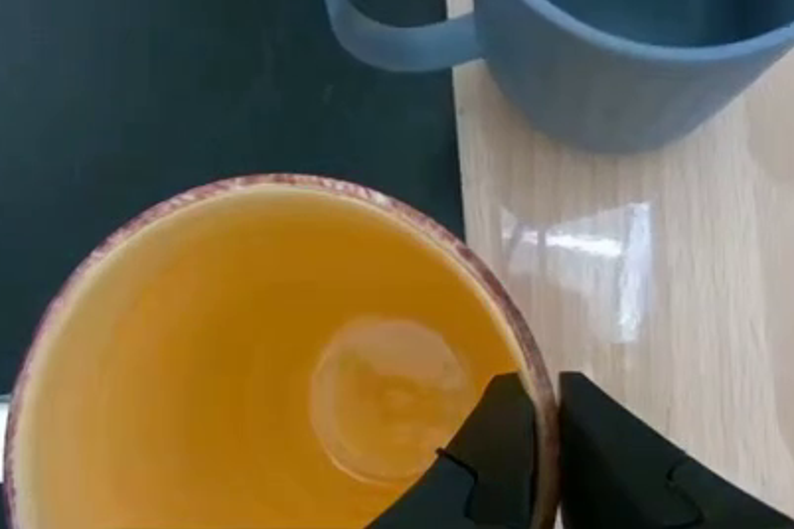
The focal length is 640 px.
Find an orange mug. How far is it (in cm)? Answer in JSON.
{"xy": [279, 334], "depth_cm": 13.7}
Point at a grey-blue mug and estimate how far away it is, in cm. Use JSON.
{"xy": [664, 10], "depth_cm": 20.7}
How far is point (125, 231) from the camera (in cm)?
9.6
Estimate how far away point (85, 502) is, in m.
0.10
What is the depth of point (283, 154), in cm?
25.2
